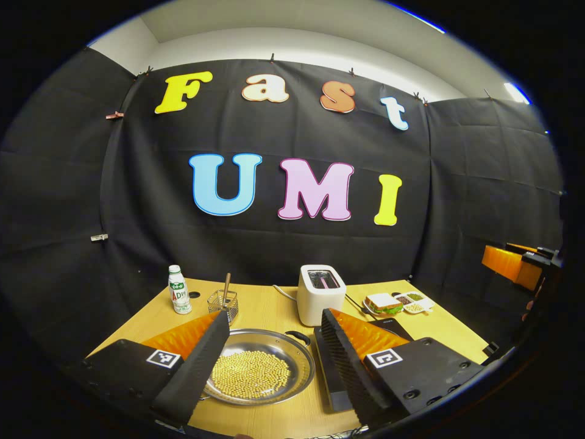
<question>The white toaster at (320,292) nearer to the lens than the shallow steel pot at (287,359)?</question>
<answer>No</answer>
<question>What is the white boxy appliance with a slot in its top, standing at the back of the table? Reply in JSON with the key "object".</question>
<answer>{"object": "toaster"}</answer>
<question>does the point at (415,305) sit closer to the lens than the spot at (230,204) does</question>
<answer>Yes</answer>
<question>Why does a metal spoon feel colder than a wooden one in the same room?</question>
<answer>Metal conducts heat away from your hand faster than wood does.</answer>
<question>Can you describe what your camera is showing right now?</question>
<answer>My gripper's orange and black fingers are reaching over a wooden table with a pan of small golden pieces, a bottle and some other kitchen items, in front of a black curtain with colorful letters on it.</answer>
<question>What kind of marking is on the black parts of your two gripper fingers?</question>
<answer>Each one has a square black-and-white marker tag on it.</answer>
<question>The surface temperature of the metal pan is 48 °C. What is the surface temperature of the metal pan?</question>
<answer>48 °C</answer>
